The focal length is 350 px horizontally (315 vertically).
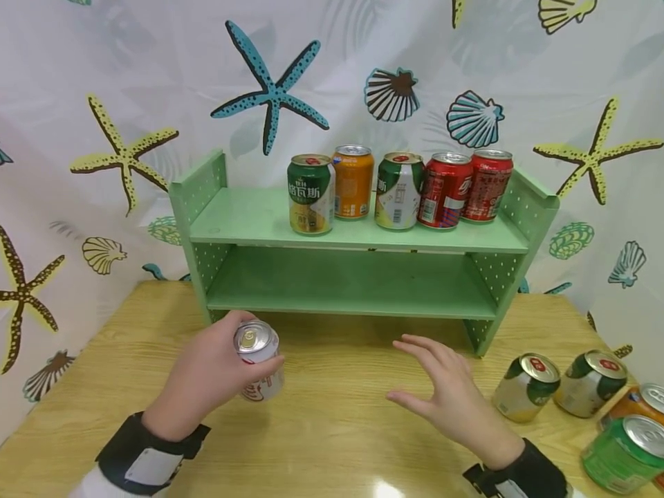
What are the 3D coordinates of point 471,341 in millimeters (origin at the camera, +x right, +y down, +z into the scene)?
(269, 197, 663)

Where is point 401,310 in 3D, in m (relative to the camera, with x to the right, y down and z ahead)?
(0.120, 0.117, 0.593)

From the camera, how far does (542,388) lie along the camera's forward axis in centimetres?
47.4

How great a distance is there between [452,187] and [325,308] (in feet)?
0.952

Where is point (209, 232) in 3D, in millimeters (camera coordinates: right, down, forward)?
(-178, -26, 508)

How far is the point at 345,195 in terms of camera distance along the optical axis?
51.8cm

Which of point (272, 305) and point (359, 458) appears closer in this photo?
point (359, 458)

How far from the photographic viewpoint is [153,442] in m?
0.326

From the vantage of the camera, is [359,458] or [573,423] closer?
[359,458]

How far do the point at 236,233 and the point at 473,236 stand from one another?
354 mm

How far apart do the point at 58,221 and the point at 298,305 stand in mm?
425

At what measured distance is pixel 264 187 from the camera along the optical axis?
645mm

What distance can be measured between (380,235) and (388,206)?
5.1cm

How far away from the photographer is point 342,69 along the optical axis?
0.542 m

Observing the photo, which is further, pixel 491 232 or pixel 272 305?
pixel 272 305

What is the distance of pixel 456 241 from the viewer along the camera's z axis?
0.511m

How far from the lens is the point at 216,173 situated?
0.619 m

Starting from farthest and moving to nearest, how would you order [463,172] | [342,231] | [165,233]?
1. [165,233]
2. [342,231]
3. [463,172]

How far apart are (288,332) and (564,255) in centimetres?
61.1

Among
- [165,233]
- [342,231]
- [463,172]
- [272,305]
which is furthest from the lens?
[165,233]

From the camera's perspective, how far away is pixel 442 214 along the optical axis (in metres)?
0.507

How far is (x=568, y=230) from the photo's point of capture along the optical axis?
0.698 metres

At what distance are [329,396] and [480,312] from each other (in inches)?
11.46
